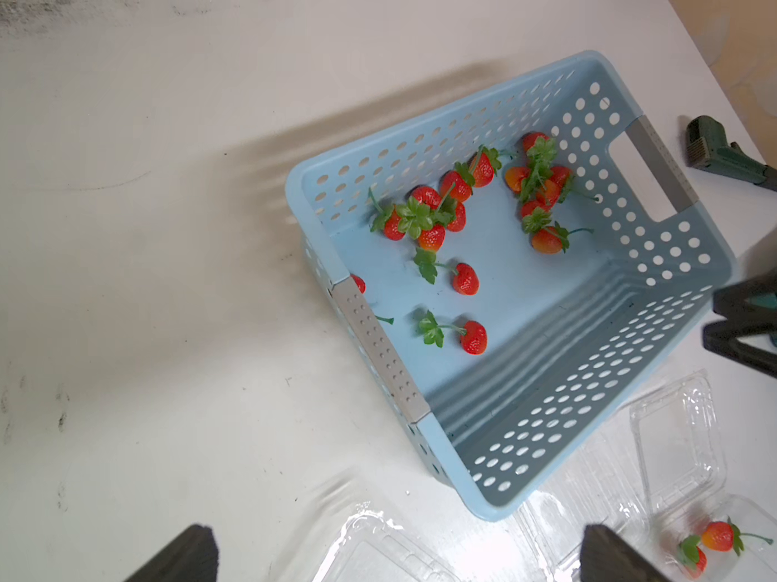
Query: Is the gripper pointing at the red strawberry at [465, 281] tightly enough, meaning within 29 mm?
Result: no
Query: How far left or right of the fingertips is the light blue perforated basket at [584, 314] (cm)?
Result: right: 17.1 cm
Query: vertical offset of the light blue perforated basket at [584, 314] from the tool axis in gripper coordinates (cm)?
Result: down: 5.4 cm
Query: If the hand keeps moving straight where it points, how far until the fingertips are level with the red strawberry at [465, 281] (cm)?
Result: 22.2 cm
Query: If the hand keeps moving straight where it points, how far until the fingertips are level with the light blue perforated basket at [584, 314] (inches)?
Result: 9.9 in
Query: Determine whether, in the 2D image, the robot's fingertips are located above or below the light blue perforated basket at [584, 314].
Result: below
